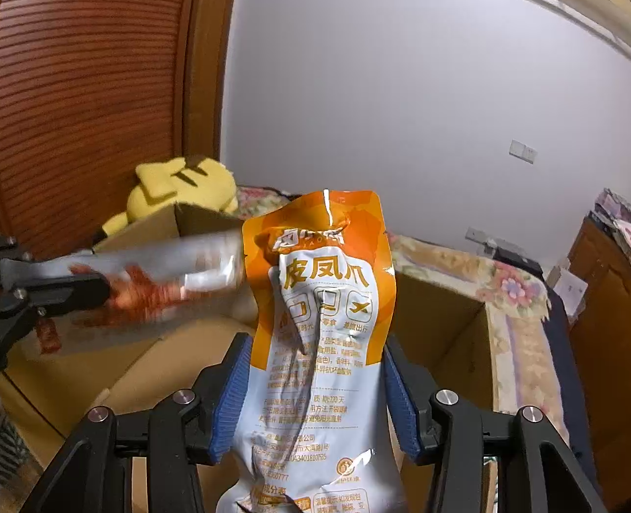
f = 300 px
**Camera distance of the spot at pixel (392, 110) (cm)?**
156.5 cm.

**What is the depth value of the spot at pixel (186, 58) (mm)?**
About 823 mm from the camera.

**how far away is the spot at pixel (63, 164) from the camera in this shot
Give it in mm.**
I'd say 565 mm.

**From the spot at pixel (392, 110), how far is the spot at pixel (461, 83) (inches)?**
About 17.6 in, straight-line.

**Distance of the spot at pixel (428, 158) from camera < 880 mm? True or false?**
False.

